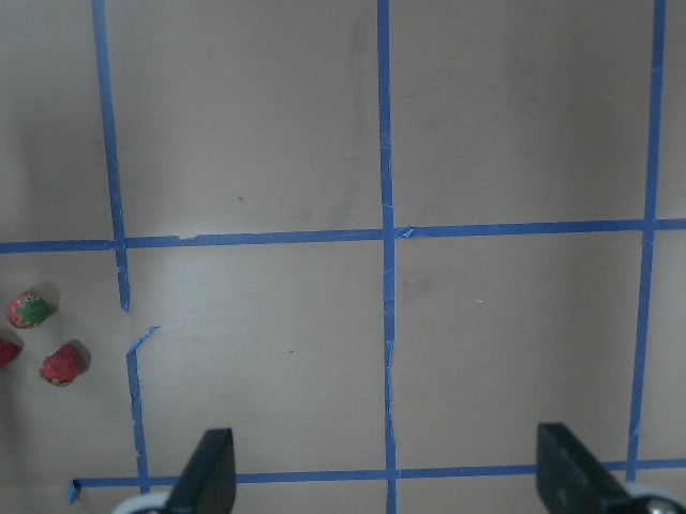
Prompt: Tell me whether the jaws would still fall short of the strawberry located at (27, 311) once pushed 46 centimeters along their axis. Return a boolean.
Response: False

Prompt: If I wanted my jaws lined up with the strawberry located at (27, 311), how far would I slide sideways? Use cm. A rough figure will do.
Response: 29 left

